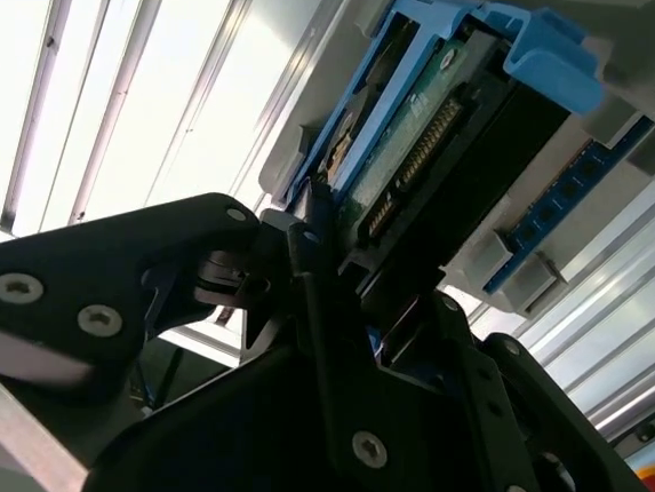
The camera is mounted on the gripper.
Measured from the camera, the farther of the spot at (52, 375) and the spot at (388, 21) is the spot at (388, 21).
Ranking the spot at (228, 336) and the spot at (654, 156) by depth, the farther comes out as the spot at (228, 336).
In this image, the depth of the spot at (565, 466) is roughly 9.3 cm.
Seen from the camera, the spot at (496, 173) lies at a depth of 9.9 cm.
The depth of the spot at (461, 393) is 8.9 cm.
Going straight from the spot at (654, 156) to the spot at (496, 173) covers 21.5 cm.
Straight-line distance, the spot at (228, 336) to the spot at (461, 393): 28.7 cm.
